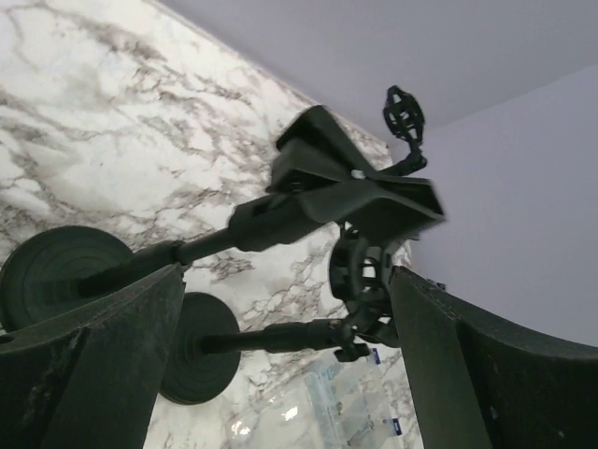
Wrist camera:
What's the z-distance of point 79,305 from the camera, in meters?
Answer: The camera is 0.289 meters from point 79,305.
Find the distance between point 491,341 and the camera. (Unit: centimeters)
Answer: Depth: 7.3 centimeters.
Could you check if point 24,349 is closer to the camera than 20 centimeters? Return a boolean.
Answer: true
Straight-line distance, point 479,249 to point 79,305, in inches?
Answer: I get 32.3 inches.
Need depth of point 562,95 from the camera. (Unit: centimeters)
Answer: Point 562,95 sits about 77.9 centimeters away.
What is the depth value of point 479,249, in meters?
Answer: Around 0.855 meters.
